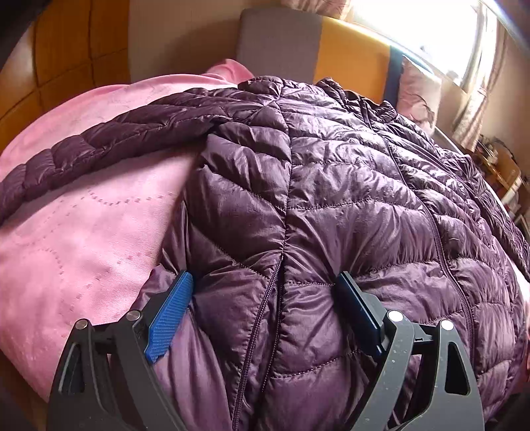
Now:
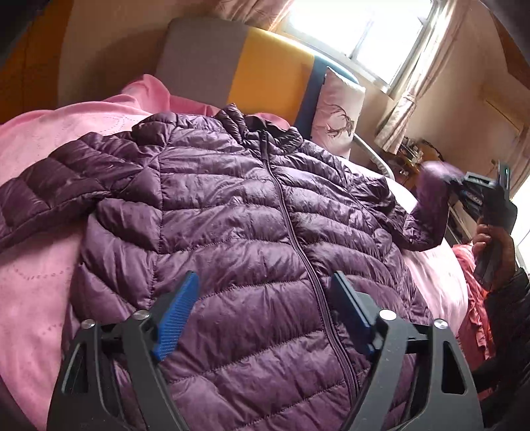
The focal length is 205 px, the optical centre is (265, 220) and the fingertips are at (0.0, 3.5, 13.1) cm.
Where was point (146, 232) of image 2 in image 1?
[278, 145]
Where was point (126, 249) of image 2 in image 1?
[258, 155]
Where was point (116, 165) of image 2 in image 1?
[235, 101]
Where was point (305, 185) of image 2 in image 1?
[406, 147]
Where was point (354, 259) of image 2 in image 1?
[457, 208]
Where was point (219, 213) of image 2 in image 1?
[343, 144]
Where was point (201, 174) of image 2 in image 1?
[319, 117]
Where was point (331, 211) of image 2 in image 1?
[431, 171]
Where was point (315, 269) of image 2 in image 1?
[428, 206]
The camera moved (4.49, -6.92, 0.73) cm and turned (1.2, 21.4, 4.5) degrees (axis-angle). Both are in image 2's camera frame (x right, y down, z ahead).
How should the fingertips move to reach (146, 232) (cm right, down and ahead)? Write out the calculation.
In image 1: (278, 145)
Lens distortion: large, but it has little effect on this depth
Without the rotation = (278, 145) rotated by (-1.2, -21.4, -4.5) degrees = (193, 148)
Disparity in y = 148 - 232 = -84 px
Pixels from centre = 148 - 220 = -72 px
Depth = (focal length * move down - pixels from centre * move ahead) / disparity = (205 * (-6.92) - (-72) * 0.73) / (-84) = (-1418.6 - (-52.56)) / (-84) = -1366.04 / (-84) = 16.3 cm
Right of the camera ≈ -10.8 cm
Down from the camera ≈ 1.1 cm
Offset = (right, down, depth) - fingertips = (-10.8, 1.1, 16.3) - (0.0, 3.5, 13.1) = (-10.8, -2.4, 3.2) cm
Would closing now pinch that exact spot? no
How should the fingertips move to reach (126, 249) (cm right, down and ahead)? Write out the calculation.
In image 1: (258, 155)
Lens distortion: too large to triangulate
Depth ≈ 14.0 cm
Right of the camera ≈ -11.5 cm
Down from the camera ≈ 2.4 cm
Offset = (right, down, depth) - fingertips = (-11.5, 2.4, 14.0) - (0.0, 3.5, 13.1) = (-11.5, -1.1, 0.9) cm
Would closing now pinch that exact spot? no
